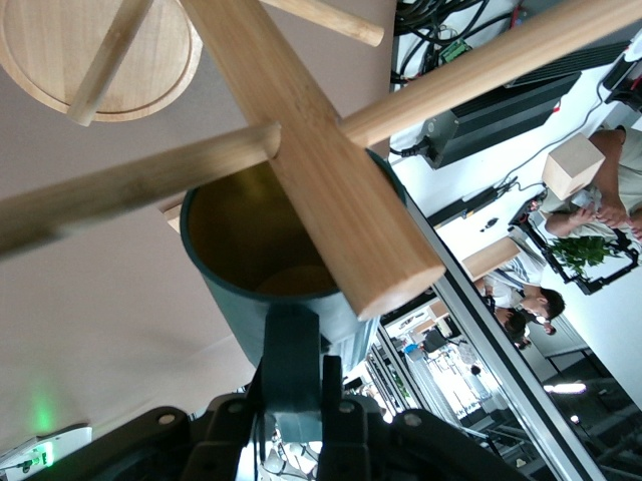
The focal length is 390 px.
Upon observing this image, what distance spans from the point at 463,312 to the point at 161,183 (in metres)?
0.53

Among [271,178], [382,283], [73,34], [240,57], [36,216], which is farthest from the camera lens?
[73,34]

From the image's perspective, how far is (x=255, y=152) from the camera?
3.96 inches

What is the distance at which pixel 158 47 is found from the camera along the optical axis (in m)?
0.31

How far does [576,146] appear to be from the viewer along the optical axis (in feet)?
3.38

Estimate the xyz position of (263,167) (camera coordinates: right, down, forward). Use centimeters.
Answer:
(-2.5, -3.2, 16.1)

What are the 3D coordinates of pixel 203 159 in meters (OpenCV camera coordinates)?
(-0.028, -0.020, 0.089)

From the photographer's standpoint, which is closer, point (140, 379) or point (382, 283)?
point (382, 283)

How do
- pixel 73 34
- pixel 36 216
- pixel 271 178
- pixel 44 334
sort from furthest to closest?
pixel 44 334 > pixel 73 34 > pixel 271 178 > pixel 36 216

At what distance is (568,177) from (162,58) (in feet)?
3.53

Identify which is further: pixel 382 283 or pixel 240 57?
pixel 240 57

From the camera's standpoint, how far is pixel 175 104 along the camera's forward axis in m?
0.37

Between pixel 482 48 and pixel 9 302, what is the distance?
59.9cm

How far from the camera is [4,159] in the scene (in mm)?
330

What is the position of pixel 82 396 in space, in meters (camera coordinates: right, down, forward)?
(-0.551, 0.346, 0.879)

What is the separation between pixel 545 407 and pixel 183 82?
555 millimetres

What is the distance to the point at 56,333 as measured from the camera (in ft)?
1.97

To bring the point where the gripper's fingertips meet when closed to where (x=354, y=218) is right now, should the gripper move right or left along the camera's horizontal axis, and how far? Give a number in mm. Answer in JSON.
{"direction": "right", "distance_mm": 18}

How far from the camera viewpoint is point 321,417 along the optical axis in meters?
0.12

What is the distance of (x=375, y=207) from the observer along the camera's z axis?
3.71 inches

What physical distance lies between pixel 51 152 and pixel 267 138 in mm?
339

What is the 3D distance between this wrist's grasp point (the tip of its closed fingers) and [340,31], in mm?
171

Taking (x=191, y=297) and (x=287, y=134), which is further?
(x=191, y=297)

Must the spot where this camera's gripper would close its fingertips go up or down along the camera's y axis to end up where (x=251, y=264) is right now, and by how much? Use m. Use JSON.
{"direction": "up", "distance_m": 0.052}

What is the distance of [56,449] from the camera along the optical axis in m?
1.00

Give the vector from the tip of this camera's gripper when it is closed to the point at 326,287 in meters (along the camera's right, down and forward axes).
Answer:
(0.012, -0.039, 0.049)

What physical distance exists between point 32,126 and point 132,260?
0.833ft
